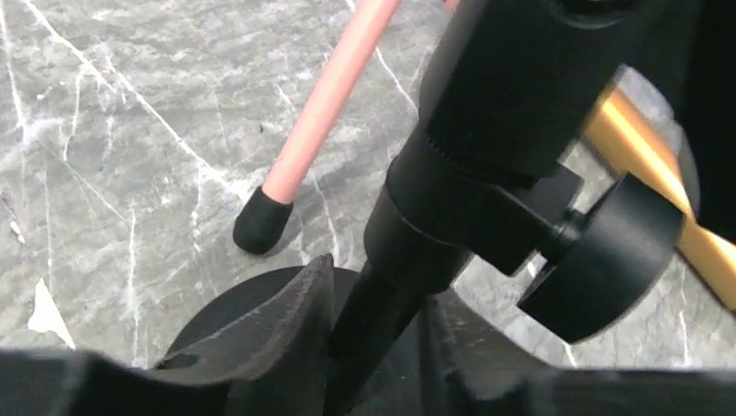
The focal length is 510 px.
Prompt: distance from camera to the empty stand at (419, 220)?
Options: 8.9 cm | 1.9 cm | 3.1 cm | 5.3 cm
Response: 8.9 cm

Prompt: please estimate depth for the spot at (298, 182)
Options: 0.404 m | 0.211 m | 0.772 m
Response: 0.211 m

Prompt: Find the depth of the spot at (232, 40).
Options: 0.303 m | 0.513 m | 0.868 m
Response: 0.303 m

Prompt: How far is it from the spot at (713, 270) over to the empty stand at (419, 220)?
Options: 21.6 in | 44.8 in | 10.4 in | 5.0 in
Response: 10.4 in

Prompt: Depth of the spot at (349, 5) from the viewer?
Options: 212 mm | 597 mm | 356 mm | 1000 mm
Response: 356 mm

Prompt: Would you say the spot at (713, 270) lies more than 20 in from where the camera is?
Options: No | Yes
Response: No

